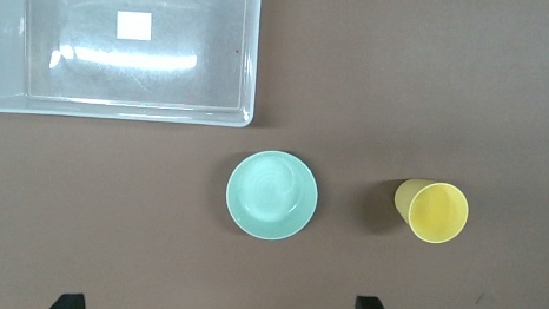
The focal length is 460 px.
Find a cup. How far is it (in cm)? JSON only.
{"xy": [431, 205], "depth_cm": 59.8}
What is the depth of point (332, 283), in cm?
66.6
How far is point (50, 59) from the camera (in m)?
0.612
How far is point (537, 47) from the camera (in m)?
0.626
